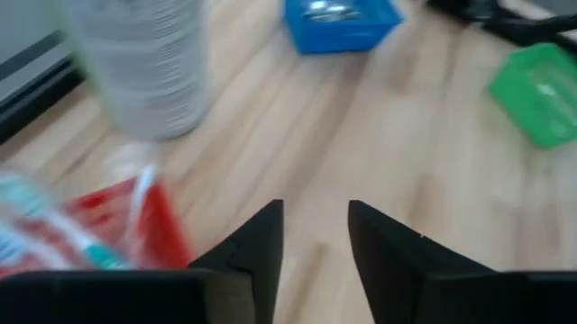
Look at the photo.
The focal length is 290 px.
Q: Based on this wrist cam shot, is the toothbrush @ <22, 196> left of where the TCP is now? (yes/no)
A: Yes.
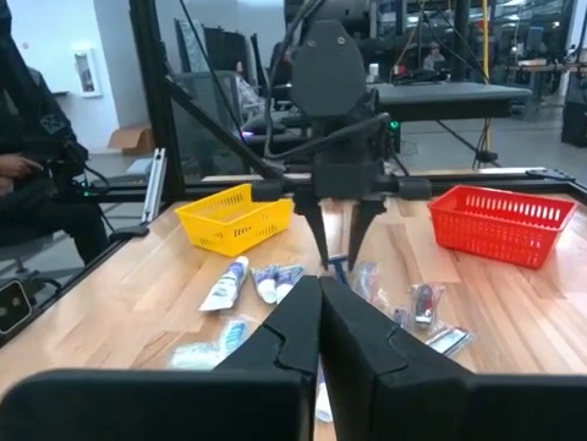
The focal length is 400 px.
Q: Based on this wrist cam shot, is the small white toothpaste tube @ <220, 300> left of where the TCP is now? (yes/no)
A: Yes.
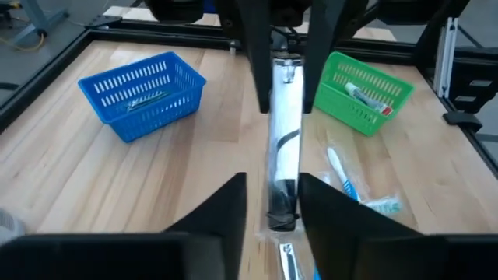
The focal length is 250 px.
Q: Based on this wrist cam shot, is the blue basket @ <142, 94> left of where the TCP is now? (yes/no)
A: Yes.
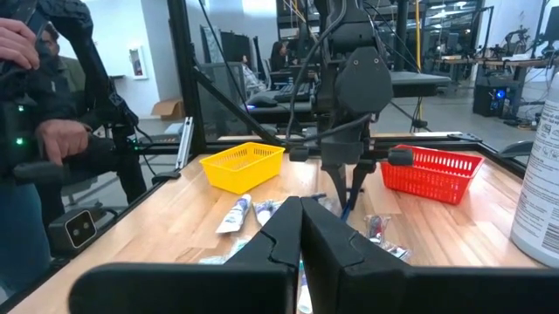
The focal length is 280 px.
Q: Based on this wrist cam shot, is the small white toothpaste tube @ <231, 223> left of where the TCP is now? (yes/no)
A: Yes.
